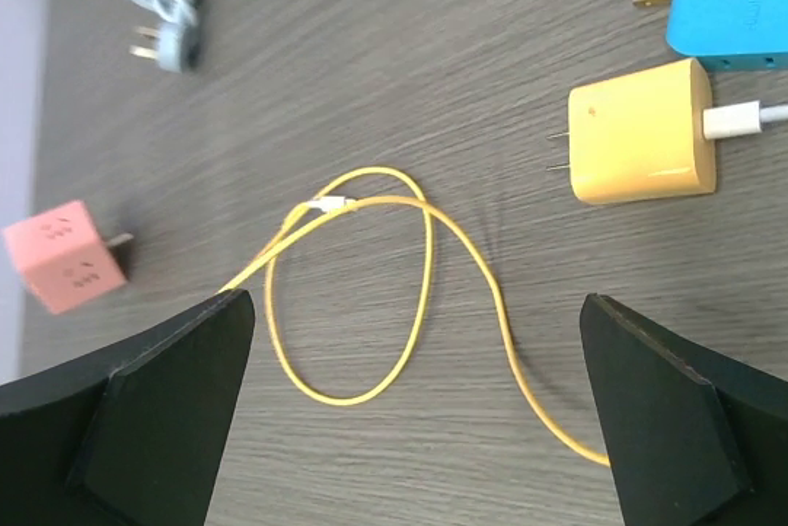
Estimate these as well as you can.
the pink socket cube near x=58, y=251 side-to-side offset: 27.5 centimeters left
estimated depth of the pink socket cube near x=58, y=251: 42.8 centimeters
